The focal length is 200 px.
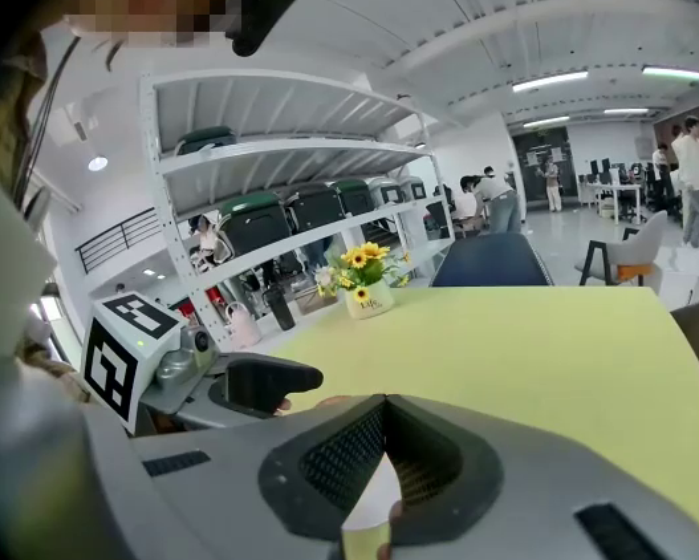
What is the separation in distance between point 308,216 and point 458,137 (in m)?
5.560

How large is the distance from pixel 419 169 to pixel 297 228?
5086 mm

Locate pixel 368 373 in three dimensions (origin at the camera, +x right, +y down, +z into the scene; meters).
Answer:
(0.027, 0.152, 0.305)

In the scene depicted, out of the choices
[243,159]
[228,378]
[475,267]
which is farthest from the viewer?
[243,159]

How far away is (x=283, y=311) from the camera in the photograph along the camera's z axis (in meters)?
0.900

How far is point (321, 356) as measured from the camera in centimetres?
41.1

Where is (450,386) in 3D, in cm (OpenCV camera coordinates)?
(12.7, 13.8, 21.6)

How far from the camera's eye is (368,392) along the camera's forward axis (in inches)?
10.54

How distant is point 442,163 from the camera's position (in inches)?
186.40

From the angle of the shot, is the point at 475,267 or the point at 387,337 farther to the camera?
the point at 475,267

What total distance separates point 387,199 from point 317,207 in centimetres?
66.0

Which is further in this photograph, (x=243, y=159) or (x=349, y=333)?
(x=243, y=159)

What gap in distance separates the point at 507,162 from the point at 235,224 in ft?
19.288

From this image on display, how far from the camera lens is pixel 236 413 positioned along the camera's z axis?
110 millimetres

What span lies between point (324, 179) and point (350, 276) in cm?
149.5

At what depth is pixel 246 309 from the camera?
0.907 metres

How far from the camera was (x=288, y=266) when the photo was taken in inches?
234.96

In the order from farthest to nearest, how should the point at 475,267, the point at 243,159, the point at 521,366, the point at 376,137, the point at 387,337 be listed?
the point at 376,137, the point at 243,159, the point at 475,267, the point at 387,337, the point at 521,366

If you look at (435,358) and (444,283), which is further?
(444,283)

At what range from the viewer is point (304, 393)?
31.6 centimetres

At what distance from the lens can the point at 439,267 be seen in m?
0.736

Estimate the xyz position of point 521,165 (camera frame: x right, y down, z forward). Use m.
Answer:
(4.790, -3.515, 4.148)

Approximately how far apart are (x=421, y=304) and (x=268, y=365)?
0.366 metres
